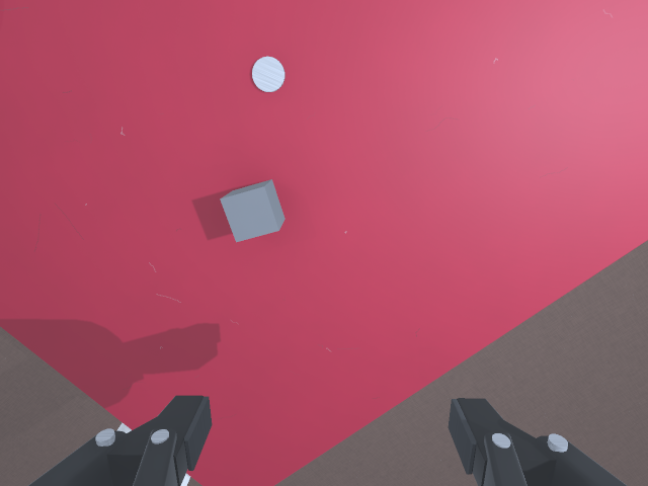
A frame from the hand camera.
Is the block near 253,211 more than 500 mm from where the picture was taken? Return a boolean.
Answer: False
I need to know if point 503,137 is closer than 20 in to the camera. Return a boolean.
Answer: True
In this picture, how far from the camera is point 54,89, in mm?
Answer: 219
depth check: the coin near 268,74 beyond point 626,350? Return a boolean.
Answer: False
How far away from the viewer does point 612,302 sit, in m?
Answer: 1.060
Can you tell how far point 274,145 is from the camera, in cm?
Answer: 22.5
